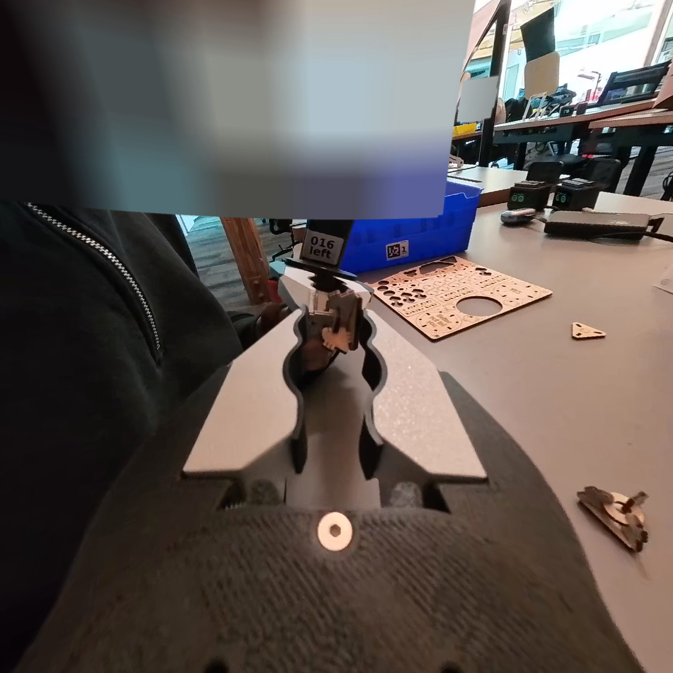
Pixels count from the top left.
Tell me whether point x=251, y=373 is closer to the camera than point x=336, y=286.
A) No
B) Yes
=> B
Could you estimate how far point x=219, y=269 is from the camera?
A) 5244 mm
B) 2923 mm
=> B
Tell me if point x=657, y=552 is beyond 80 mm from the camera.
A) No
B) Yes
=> B
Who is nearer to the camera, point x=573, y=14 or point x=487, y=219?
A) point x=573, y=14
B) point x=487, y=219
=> B
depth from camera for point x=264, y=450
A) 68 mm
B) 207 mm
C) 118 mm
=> A
